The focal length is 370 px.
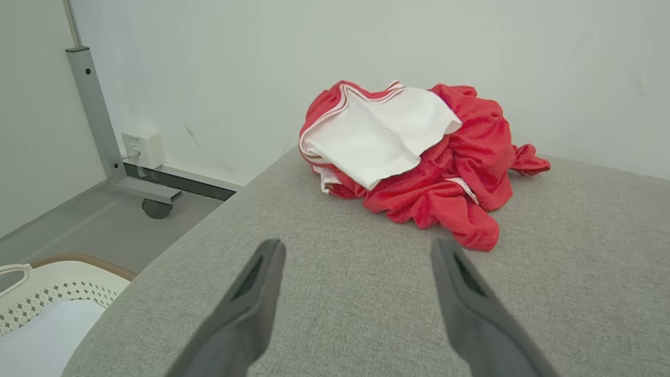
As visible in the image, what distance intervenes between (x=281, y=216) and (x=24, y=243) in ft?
2.797

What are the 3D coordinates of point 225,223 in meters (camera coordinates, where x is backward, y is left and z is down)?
(-0.333, 0.099, 0.031)

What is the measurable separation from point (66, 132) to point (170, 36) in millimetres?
326

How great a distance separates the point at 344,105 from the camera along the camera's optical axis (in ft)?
1.173

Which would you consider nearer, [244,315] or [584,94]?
[244,315]

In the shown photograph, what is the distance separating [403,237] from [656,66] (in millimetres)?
545

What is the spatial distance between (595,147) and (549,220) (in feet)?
1.349

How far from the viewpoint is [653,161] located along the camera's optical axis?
1.953ft

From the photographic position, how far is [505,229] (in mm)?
305

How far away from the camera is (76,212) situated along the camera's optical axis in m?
0.941

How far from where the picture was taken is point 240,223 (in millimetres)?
330

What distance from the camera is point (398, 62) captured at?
671mm

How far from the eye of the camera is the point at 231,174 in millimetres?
959

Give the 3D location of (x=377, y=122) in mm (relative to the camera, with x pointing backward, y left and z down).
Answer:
(-330, -37, -59)

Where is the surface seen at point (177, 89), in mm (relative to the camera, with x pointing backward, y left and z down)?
(-891, 379, -237)

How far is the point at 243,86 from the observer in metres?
0.819

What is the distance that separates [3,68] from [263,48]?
486mm

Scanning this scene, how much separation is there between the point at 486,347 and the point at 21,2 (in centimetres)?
96.1

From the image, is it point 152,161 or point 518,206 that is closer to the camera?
point 518,206

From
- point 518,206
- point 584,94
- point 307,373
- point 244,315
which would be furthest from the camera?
point 584,94

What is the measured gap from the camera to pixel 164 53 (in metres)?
0.853

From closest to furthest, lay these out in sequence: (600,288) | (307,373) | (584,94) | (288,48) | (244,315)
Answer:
(244,315) → (307,373) → (600,288) → (584,94) → (288,48)

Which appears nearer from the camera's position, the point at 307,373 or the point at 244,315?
the point at 244,315
